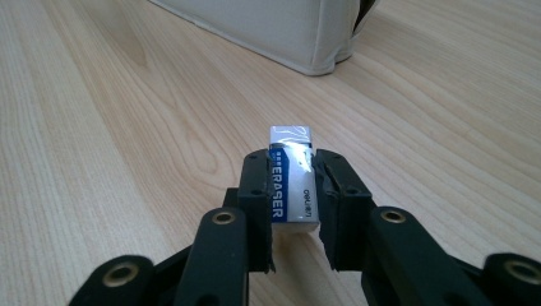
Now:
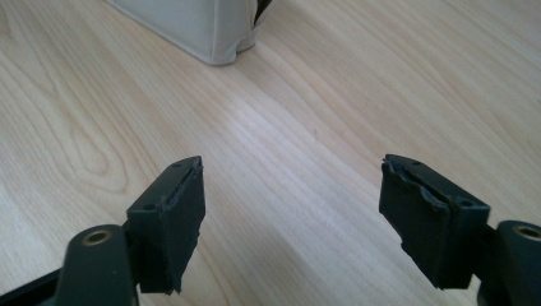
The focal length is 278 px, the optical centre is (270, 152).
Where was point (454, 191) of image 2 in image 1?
on the gripper
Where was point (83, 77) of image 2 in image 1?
[198, 92]
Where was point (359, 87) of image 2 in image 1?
[478, 87]
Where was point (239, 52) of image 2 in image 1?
[337, 63]
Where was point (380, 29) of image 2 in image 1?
[494, 30]
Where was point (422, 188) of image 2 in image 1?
on the gripper
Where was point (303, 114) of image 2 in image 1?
[413, 116]
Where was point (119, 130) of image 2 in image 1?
[227, 134]
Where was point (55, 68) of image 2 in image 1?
[176, 86]
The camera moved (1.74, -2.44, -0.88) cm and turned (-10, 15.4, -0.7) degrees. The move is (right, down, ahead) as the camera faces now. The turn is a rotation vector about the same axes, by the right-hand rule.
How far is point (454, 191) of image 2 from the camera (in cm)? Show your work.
Match in image 1: it moves with the camera, so can't triangulate
Estimated depth ≈ 7.0 cm
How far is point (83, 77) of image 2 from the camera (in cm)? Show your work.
Match in image 1: (198, 92)
Lens distortion: small
With the camera's turn undone = (198, 92) rotated by (10, -15.4, 0.7) degrees = (104, 26)
Shift in y = 26 - 77 = -51 px
Pixels from centre = 26 - 152 = -126 px
Depth = (focal length * move down - pixels from centre * move ahead) / shift = (278 * (-2.44) - (-126) * (-0.88)) / (-51) = (-678.32 - 110.88) / (-51) = -789.2 / (-51) = 15.5 cm
